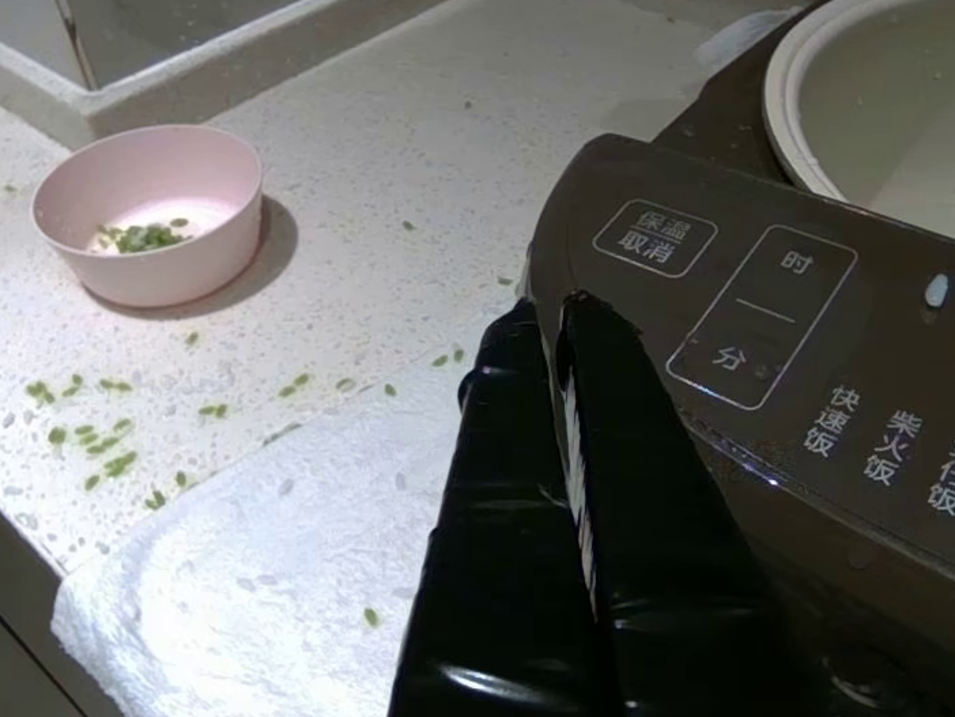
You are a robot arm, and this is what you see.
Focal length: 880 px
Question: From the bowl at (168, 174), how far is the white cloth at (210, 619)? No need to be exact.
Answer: ~28 cm

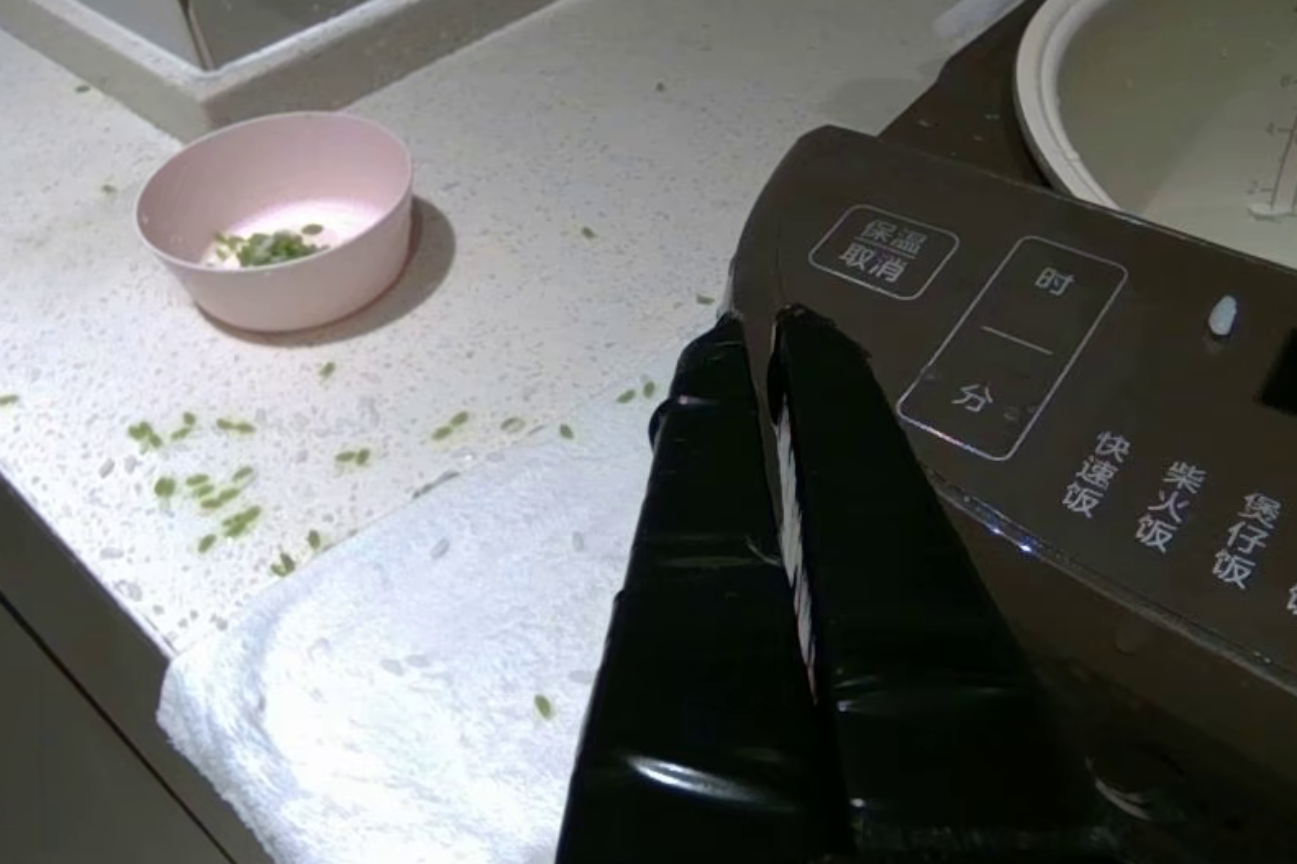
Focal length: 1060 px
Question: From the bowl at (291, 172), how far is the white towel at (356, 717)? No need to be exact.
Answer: ~29 cm

